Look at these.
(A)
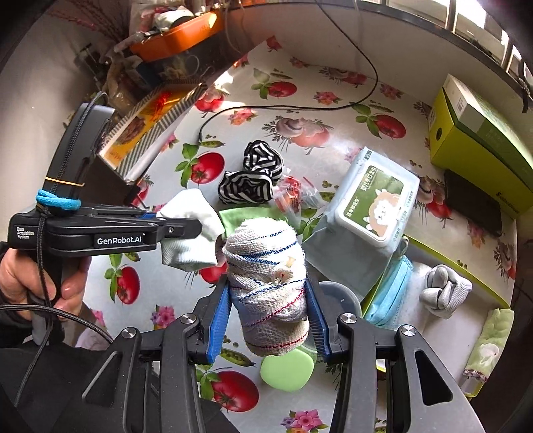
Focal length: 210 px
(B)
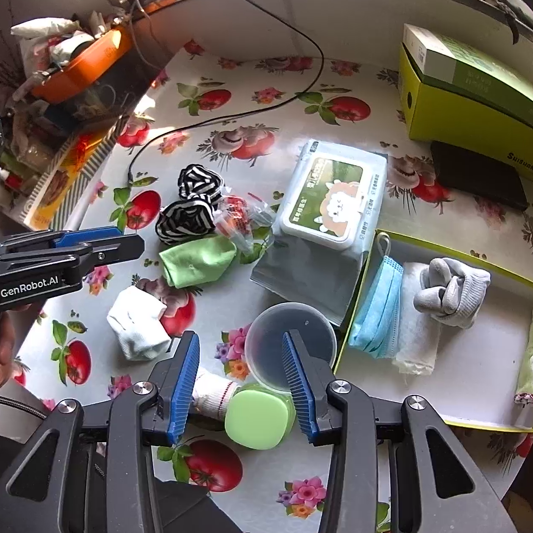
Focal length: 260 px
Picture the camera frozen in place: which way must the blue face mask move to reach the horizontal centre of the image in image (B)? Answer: Left.
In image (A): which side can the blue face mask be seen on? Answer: Right.
